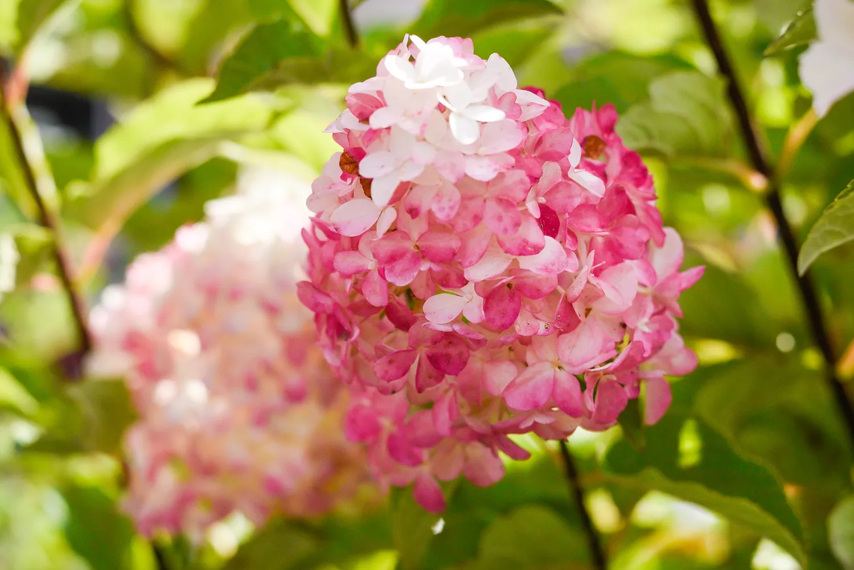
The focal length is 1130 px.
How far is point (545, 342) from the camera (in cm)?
35.1
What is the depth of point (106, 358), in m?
0.586
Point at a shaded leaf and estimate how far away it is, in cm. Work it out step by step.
Position in the image: (708, 478)
Endpoints: (621, 440), (802, 530)
Apparent span = √((802 − 621)² + (530 − 440)²) = 202 px
True span ≈ 7.8 cm
Depth = focal length × true span / apparent span = 1130 × 7.8 / 202 = 43.6 cm
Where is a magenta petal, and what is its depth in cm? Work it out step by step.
Position in the image: (530, 387)
Endpoints: (508, 405), (553, 368)
Apparent span = √((553 − 508)² + (405 − 368)²) = 58 px
True span ≈ 1.8 cm
Depth = focal length × true span / apparent span = 1130 × 1.8 / 58 = 35.1 cm
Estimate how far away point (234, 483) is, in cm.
55.7
